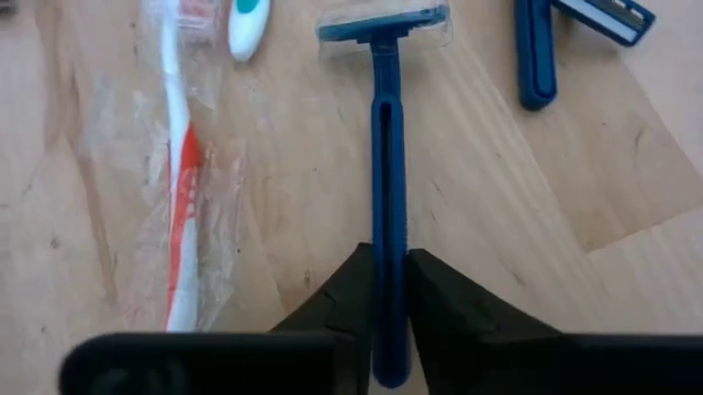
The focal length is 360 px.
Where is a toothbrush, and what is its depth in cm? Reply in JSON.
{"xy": [243, 38], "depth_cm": 10.2}
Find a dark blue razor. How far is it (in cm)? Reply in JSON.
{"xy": [377, 32], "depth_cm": 10.0}
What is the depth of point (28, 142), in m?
0.095
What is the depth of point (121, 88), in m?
0.099
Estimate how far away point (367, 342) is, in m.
0.072
